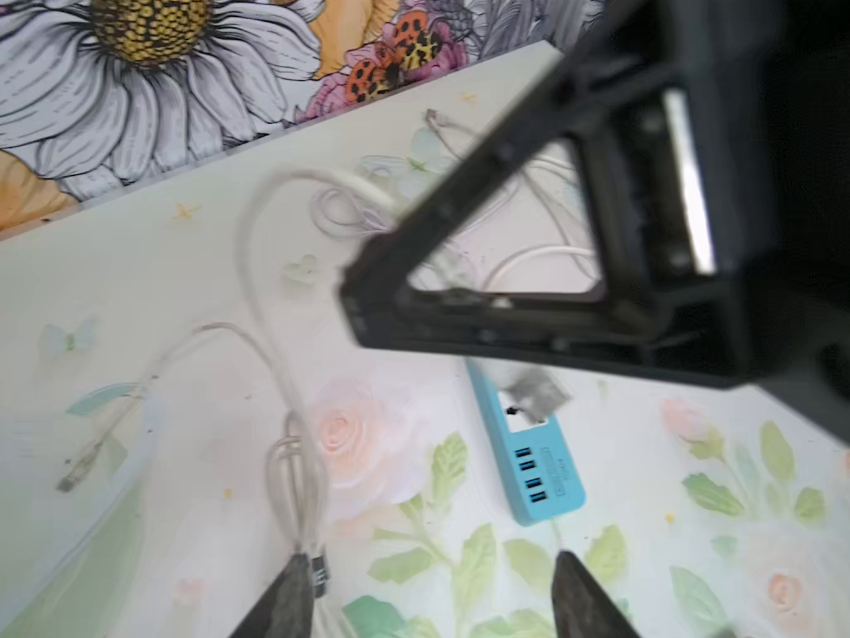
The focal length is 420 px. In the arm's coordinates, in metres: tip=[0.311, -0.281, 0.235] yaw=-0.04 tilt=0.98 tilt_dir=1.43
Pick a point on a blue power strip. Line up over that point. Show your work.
Blue power strip: at (543, 485)
Spot straight below the gripper: (390, 586)
Gap right in the image: about 0.110 m
Gap up in the image: about 0.061 m
Image right, in the arm's axes = (cos(yaw), sin(yaw)) = (cos(-0.04), sin(-0.04)) = (0.999, -0.040)
Image up, in the arm's axes = (-sin(yaw), cos(yaw)) = (0.040, 0.999)
Move = gap right * image right + gap up * image up = 0.110 * (0.999, -0.040) + 0.061 * (0.040, 0.999) = (0.112, 0.057) m
Goal = tip + move = (0.311, -0.281) + (0.112, 0.057) = (0.423, -0.224) m
Distance to move = sqrt(0.112^2 + 0.057^2) = 0.126 m
Lined up before the move (within 0.02 m)? 0.126 >= 0.02, so no
